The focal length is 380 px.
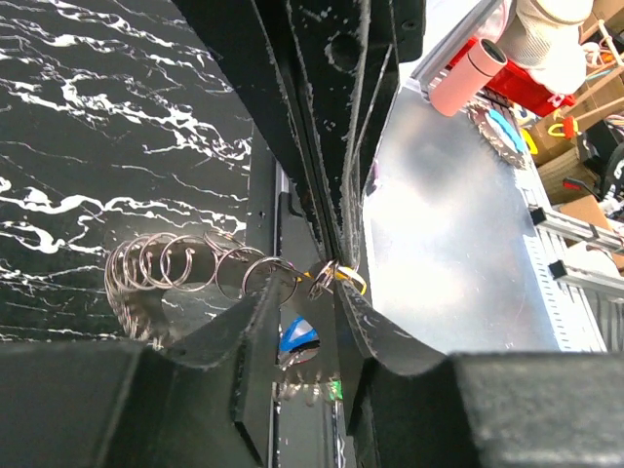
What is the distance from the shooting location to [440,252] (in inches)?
22.11

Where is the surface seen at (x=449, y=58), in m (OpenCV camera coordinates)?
(0.263, -0.344, 0.726)

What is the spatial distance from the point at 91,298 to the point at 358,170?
300 millimetres

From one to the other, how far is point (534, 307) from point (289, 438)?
0.458 metres

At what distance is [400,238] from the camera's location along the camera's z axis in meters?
0.538

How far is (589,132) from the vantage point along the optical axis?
254.5cm

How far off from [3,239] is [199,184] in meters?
0.186

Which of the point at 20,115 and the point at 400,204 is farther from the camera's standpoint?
the point at 400,204

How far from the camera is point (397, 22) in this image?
116 mm

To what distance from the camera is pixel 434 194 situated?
24.42 inches

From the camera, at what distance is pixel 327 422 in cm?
37.1

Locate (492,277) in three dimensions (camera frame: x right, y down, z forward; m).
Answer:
(0.279, 0.062, 0.588)

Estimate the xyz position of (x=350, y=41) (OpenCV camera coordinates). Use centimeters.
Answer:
(0.9, -4.6, 9.0)

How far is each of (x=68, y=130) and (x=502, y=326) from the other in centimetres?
60.3

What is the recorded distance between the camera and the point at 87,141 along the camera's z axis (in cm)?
39.6

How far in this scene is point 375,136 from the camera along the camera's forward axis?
14.4 centimetres

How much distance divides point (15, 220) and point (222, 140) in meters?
0.234

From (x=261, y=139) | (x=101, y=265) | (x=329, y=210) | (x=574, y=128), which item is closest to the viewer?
(x=329, y=210)

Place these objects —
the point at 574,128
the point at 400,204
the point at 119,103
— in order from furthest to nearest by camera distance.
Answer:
the point at 574,128
the point at 400,204
the point at 119,103

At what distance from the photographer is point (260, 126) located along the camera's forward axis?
113 mm

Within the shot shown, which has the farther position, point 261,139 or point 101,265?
point 261,139

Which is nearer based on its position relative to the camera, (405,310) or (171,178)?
(171,178)

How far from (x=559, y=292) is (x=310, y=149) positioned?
69.3 centimetres
